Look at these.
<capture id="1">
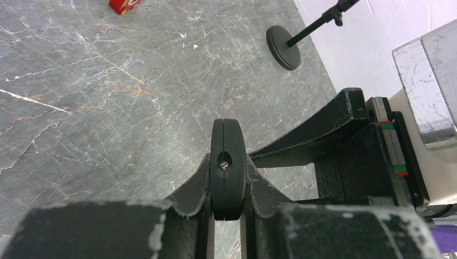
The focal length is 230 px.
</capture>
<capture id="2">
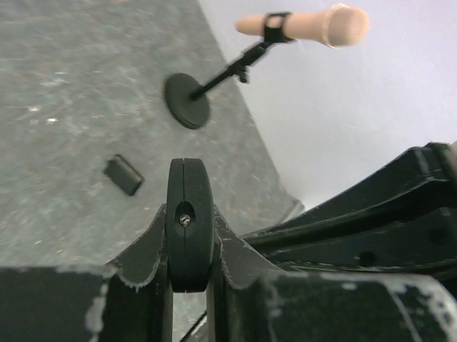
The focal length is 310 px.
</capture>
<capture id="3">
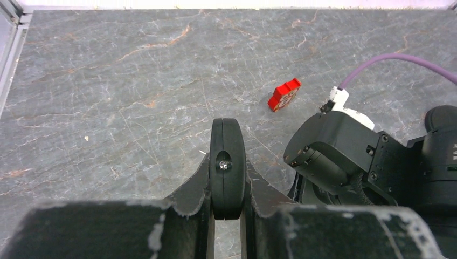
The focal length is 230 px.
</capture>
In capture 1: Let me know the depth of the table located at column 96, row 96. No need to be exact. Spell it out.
two hundred forty-five millimetres
